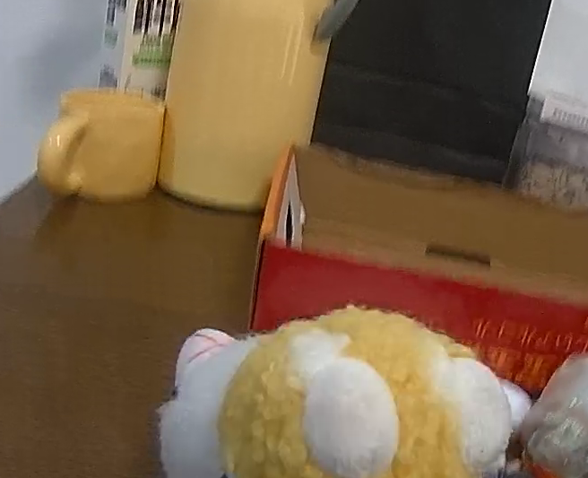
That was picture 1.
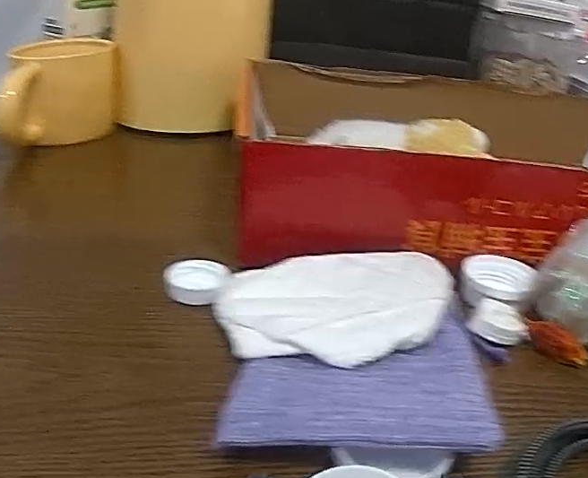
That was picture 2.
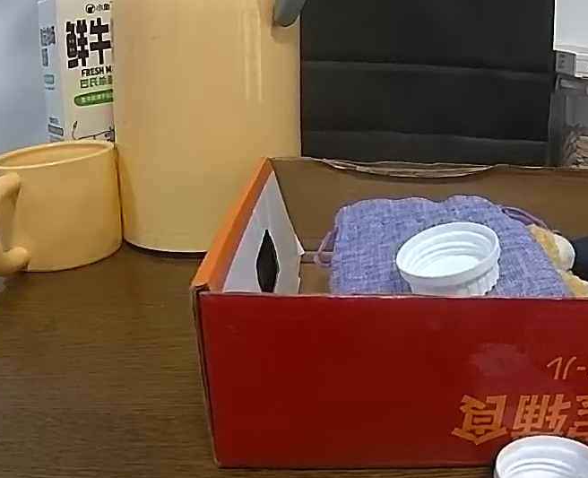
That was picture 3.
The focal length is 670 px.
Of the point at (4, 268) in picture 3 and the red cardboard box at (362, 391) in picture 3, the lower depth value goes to the red cardboard box at (362, 391) in picture 3.
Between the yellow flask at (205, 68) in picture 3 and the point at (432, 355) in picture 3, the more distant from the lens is the yellow flask at (205, 68) in picture 3.
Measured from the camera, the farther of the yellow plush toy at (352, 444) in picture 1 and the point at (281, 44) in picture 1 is the point at (281, 44) in picture 1.
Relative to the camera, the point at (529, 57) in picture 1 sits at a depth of 0.660 m.
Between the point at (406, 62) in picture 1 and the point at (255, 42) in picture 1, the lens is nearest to the point at (255, 42) in picture 1.
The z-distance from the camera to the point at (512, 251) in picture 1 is 0.565 m.
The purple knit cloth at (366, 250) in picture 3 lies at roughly 0.314 m from the camera.
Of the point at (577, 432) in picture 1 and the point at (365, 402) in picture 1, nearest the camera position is the point at (365, 402) in picture 1.
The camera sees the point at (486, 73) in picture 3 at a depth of 0.557 m.
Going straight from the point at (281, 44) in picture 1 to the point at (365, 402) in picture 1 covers 0.469 m.
